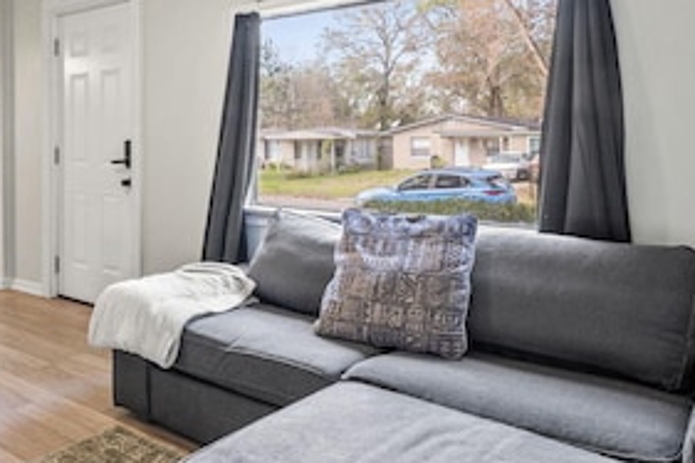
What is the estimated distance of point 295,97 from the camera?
11.5 feet

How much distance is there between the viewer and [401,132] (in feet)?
10.3

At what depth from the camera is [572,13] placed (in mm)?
2484

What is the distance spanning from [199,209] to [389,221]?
150 centimetres

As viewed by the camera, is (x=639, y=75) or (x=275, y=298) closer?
(x=639, y=75)

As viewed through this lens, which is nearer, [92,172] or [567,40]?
[567,40]

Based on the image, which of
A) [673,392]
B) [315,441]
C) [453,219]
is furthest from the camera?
[453,219]

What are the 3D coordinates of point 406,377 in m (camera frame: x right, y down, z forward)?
(0.17, 0.44, 2.17)

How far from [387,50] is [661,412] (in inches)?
75.1

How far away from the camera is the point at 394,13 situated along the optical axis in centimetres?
308

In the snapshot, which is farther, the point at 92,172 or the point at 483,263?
the point at 92,172

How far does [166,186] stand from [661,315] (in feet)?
8.98

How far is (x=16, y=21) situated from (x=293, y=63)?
2730 millimetres

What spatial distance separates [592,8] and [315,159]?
155 cm

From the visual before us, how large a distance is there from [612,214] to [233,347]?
57.1 inches

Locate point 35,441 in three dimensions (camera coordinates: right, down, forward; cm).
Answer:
(-123, 81, 260)

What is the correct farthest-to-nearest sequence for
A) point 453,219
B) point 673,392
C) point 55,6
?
point 55,6 → point 453,219 → point 673,392

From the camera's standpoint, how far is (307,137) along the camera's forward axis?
348cm

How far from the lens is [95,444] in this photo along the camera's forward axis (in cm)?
259

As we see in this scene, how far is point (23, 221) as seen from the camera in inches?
194

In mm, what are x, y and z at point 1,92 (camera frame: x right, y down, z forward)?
(-2701, -1081, 4790)

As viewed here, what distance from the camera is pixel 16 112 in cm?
484

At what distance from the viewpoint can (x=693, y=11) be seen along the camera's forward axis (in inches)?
91.2
